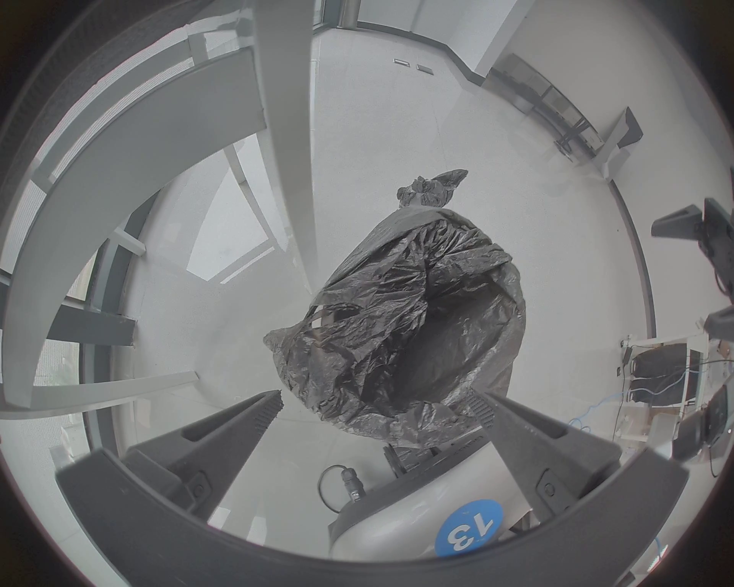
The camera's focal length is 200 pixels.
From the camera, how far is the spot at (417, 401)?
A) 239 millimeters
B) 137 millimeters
B) 137 millimeters
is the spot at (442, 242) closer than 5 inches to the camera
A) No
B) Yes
A) No
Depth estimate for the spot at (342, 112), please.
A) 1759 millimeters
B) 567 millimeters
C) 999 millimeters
B) 567 millimeters
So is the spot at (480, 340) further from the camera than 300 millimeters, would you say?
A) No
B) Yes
A) No
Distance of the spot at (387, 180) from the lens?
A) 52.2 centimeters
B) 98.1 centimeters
A) 52.2 centimeters
